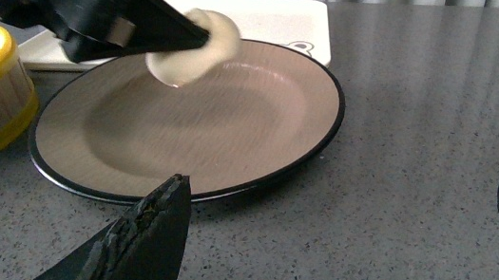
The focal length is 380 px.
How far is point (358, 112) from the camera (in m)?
0.370
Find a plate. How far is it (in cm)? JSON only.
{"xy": [117, 132], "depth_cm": 28.8}
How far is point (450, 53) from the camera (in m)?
0.500
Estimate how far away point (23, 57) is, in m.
0.454
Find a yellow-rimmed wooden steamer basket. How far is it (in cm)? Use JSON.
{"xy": [17, 94], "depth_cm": 32.5}
